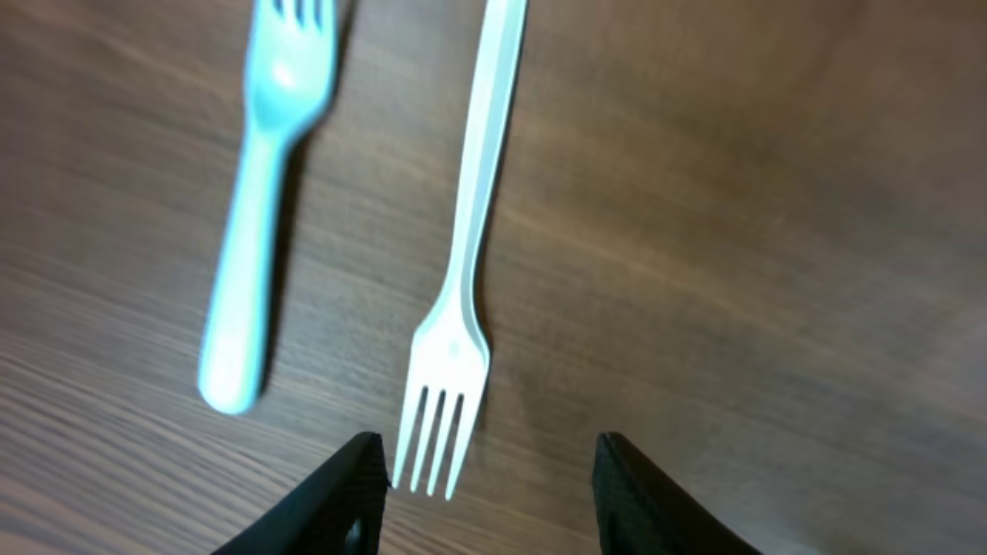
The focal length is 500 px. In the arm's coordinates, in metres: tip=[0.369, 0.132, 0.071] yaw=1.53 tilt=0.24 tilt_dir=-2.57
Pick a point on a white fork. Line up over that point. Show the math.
White fork: at (451, 352)
Going straight down, the gripper lands at: (522, 325)
Offset right in the image: about -0.024 m
Offset up in the image: about -0.011 m
Image right, in the arm's axes = (cos(yaw), sin(yaw)) = (cos(1.53), sin(1.53)) = (0.041, 0.999)
Image up, in the arm's axes = (-sin(yaw), cos(yaw)) = (-0.999, 0.041)
Move = offset right * image right + offset up * image up = -0.024 * (0.041, 0.999) + (-0.011) * (-0.999, 0.041) = (0.010, -0.024) m
Goal = tip + move = (0.369, 0.132) + (0.010, -0.024) = (0.379, 0.108) m
Distance to move = sqrt(0.010^2 + (-0.024)^2) = 0.026 m
Already lined up (within 0.02 m)? 0.026 >= 0.02, so no
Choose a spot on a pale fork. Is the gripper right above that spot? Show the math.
Pale fork: at (289, 71)
Going straight down, the gripper lands at: (522, 325)
Offset right in the image: about -0.070 m
Offset up in the image: about 0.077 m
Image right, in the arm's axes = (cos(yaw), sin(yaw)) = (cos(1.53), sin(1.53)) = (0.041, 0.999)
Image up, in the arm's axes = (-sin(yaw), cos(yaw)) = (-0.999, 0.041)
Move = offset right * image right + offset up * image up = -0.070 * (0.041, 0.999) + 0.077 * (-0.999, 0.041) = (-0.080, -0.067) m
Goal = tip + move = (0.369, 0.132) + (-0.080, -0.067) = (0.289, 0.065) m
Distance to move = sqrt((-0.080)^2 + (-0.067)^2) = 0.104 m
Lined up (within 0.02 m)? 0.104 >= 0.02, so no
